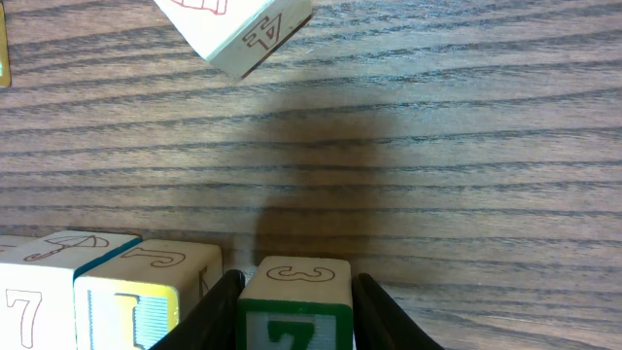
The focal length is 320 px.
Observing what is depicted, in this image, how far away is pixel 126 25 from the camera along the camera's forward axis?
0.342 feet

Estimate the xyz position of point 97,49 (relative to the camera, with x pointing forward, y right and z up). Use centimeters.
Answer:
(10.6, -7.2, 4.2)

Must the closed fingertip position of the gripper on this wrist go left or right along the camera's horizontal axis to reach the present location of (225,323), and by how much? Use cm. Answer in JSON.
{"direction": "left", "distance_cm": 1.7}

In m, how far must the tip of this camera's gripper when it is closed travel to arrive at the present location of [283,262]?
0.011

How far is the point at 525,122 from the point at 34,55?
0.537 feet

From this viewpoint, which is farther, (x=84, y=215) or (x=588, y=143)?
(x=84, y=215)

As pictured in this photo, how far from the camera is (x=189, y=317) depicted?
65 mm

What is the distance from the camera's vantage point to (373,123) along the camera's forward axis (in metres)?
0.099

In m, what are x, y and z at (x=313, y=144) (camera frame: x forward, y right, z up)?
(0.102, 0.002, 0.009)

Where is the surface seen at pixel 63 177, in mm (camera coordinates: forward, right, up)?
(114, -89, -1)

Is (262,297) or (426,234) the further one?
(426,234)

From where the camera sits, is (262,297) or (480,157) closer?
(262,297)

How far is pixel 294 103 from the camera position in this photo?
101 millimetres

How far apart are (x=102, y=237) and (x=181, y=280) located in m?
0.044

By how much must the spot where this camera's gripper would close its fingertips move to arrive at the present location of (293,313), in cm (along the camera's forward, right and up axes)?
(-2.1, -0.3, 0.2)

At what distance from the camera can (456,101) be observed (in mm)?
96

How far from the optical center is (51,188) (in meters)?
0.115

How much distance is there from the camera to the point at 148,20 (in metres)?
0.103

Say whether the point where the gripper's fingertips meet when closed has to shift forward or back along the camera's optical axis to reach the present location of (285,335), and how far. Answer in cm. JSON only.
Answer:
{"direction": "back", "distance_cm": 2.1}

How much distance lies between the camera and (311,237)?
0.106m

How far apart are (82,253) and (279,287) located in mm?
62

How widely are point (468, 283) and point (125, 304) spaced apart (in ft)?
0.337

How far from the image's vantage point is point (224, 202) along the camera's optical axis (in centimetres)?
10.8

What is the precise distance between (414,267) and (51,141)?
5.30 inches

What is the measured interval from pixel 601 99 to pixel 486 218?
0.154 feet
